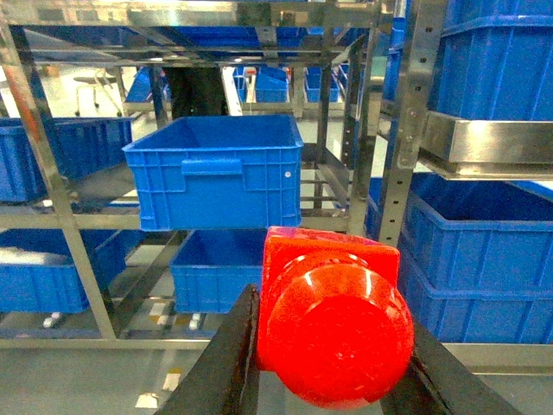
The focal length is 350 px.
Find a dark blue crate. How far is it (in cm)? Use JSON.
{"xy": [208, 172], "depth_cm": 61.2}
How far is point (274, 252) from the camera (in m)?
0.082
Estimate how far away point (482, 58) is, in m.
0.553
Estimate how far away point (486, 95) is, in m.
0.576
